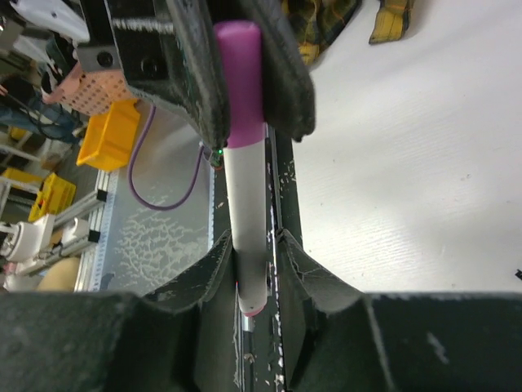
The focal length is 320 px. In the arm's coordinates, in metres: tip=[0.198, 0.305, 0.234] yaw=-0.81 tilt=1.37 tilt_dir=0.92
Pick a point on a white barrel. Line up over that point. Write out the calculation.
White barrel: pixel (247, 204)
Spot straight below the gripper: (397, 289)
Gap right in the image: about 0.028 m (measured in the arm's xy plane; from this camera angle, the point appears left of the landing spot)
Gap up in the image: about -0.007 m (measured in the arm's xy plane; from this camera angle, the point appears above the landing spot)
Image right, in the arm's axes = (cos(yaw), sin(yaw)) = (cos(-0.81), sin(-0.81)) = (0.689, -0.724)
Image up, in the arm's axes = (-sin(yaw), cos(yaw)) = (0.724, 0.689)
Move = gap right * image right + gap up * image up = 0.028 * (0.689, -0.724) + (-0.007) * (0.724, 0.689) = (0.014, -0.025) m
New position = tip + move = (0.198, 0.305) + (0.014, -0.025) = (0.212, 0.280) m
Length of the move = sqrt(0.014^2 + (-0.025)^2) = 0.029 m
Lined up before the move (within 0.02 m)? 0.029 >= 0.02, so no
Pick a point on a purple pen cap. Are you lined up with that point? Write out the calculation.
Purple pen cap: pixel (241, 82)
Spot straight below the gripper: (397, 289)
Gap right in the image: about 0.051 m (measured in the arm's xy plane; from this camera angle, the point appears left of the landing spot)
Gap up in the image: about 0.008 m
Image right, in the arm's axes = (cos(yaw), sin(yaw)) = (cos(-0.81), sin(-0.81)) = (0.689, -0.724)
Image up, in the arm's axes = (-sin(yaw), cos(yaw)) = (0.724, 0.689)
Move = gap right * image right + gap up * image up = 0.051 * (0.689, -0.724) + 0.008 * (0.724, 0.689) = (0.041, -0.031) m
New position = tip + move = (0.198, 0.305) + (0.041, -0.031) = (0.239, 0.274) m
Length of the move = sqrt(0.041^2 + (-0.031)^2) = 0.051 m
Lined up (within 0.02 m)? 0.051 >= 0.02, so no
